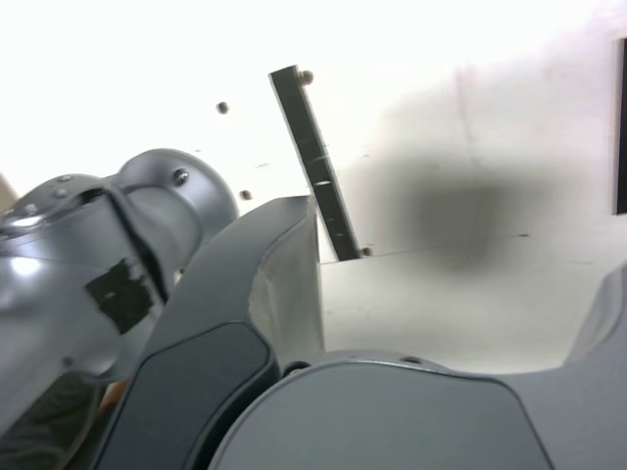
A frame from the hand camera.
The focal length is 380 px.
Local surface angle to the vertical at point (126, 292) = 12 deg
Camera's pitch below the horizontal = 57 deg
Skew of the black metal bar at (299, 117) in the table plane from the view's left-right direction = 70 deg
